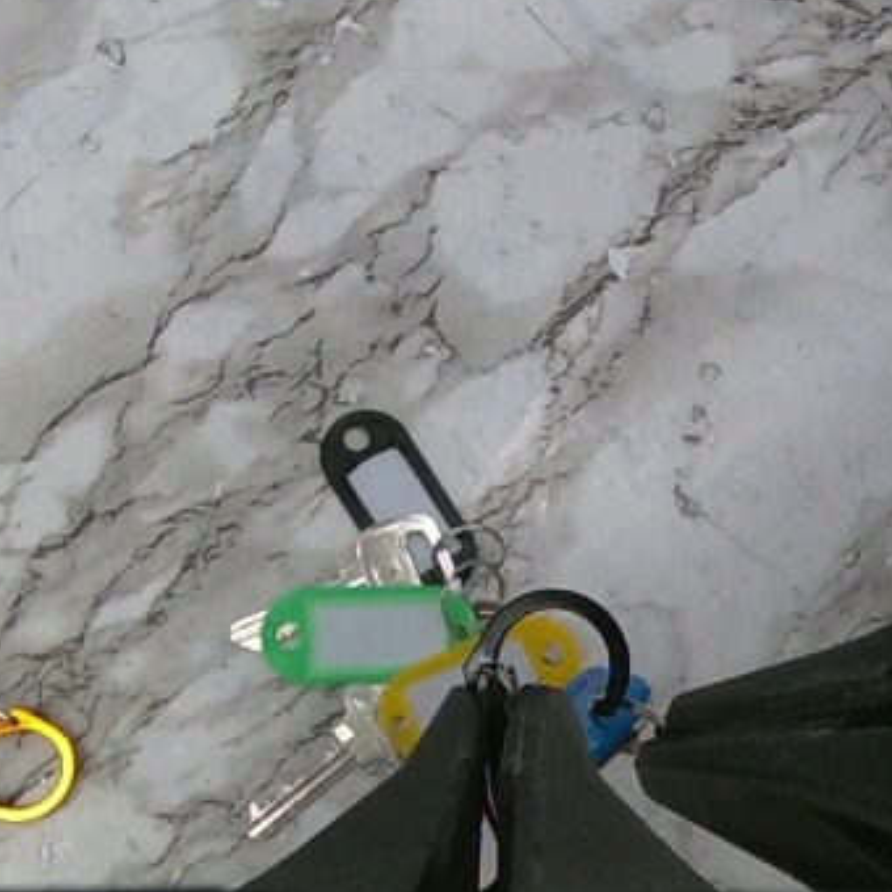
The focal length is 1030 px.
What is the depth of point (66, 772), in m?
0.216
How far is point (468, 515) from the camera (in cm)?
24.8
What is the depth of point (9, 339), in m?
0.231
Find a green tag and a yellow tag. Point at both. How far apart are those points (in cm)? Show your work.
Green tag: at (326, 633), depth ≈ 23.3 cm
Yellow tag: at (541, 649), depth ≈ 24.2 cm
Offset across the image ≈ 4.9 cm
Depth offset = 24.2 - 23.3 = 0.9 cm
Total distance = √(offset across the image² + depth offset²) = √(4.9² + 0.9²) = 5.0 cm
